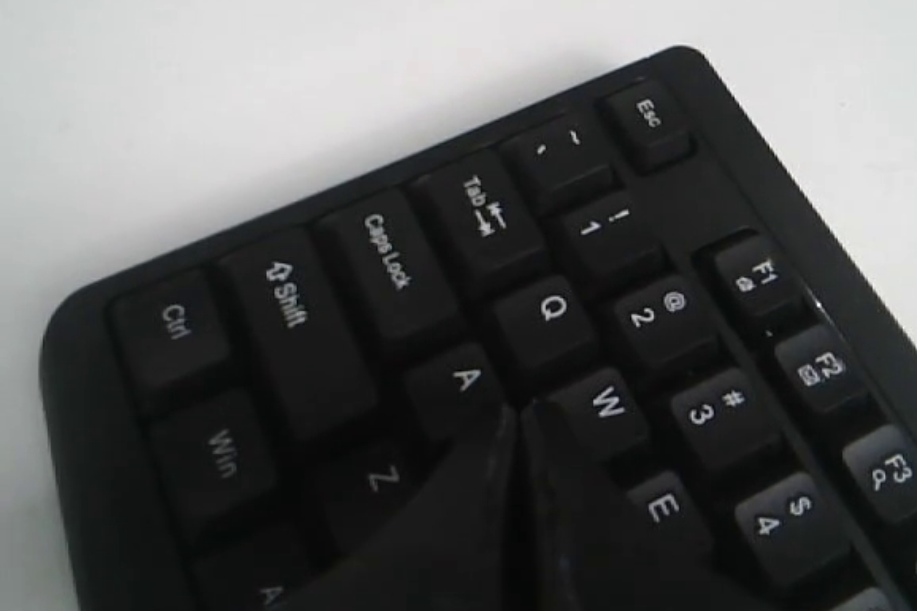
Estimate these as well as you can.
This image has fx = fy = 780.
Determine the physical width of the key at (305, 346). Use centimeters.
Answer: 1.6cm
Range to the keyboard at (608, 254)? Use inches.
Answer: 5.5in
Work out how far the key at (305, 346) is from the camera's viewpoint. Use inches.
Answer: 5.2in
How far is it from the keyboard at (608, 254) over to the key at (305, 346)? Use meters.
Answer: 0.055m
